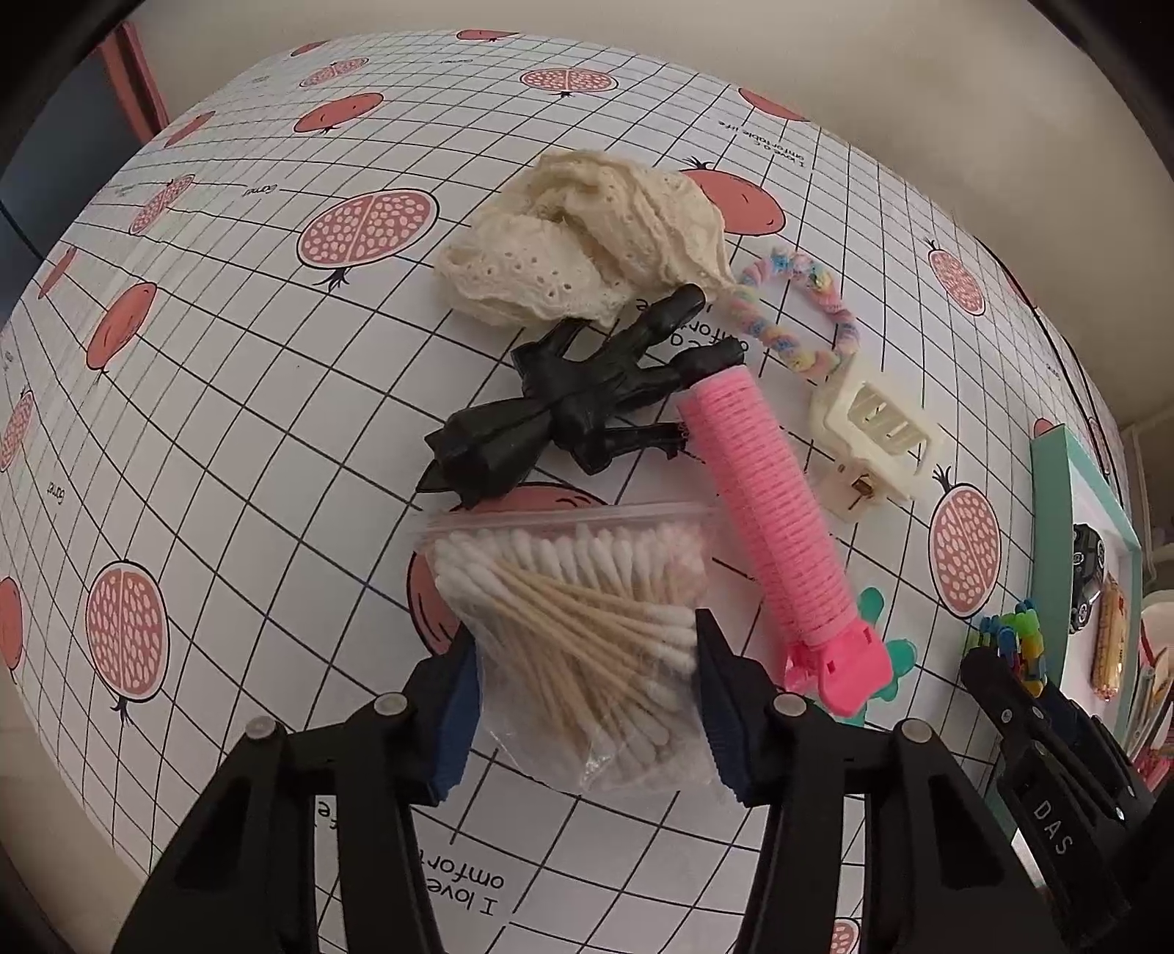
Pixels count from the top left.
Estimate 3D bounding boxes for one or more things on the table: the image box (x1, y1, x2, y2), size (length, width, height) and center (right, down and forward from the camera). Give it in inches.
cream fabric scrunchie: [436, 150, 734, 328]; [4.1, 3.0, 2.1]; [0.1, -3.3, 5.7] in

